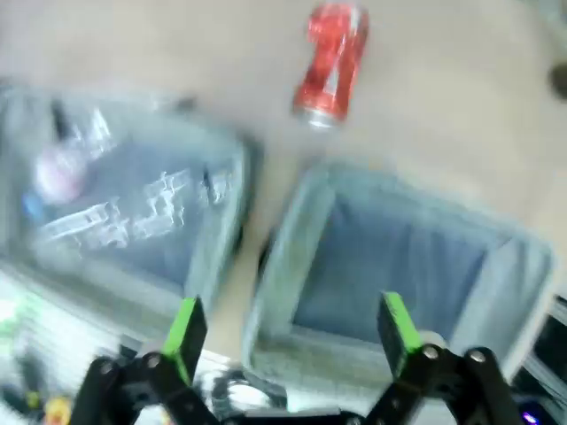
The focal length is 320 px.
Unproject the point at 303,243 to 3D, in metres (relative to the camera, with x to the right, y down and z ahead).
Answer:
(0.020, 0.025, 0.324)

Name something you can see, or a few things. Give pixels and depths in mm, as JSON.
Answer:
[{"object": "basket", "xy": [276, 266], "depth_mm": 252}, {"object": "red can", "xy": [330, 61], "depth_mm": 269}]

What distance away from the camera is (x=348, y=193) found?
312 mm

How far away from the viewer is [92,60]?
311mm

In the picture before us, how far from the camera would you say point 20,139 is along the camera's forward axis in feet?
0.90

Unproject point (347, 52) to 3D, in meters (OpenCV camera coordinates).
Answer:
(0.059, -0.152, 0.263)

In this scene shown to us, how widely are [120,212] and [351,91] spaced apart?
280 millimetres

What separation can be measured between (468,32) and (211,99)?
1.007 feet

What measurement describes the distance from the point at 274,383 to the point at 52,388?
2.311 feet

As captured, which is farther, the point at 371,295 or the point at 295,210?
the point at 371,295

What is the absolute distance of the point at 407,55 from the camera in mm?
296

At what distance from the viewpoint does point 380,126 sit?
1.025 feet

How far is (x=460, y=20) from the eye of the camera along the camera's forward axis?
11.09 inches

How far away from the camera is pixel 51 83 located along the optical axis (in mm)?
317

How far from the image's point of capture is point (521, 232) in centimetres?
24.3

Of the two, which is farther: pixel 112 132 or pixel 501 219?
pixel 112 132

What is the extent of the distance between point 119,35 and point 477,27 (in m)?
0.43

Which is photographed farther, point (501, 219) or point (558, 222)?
point (558, 222)
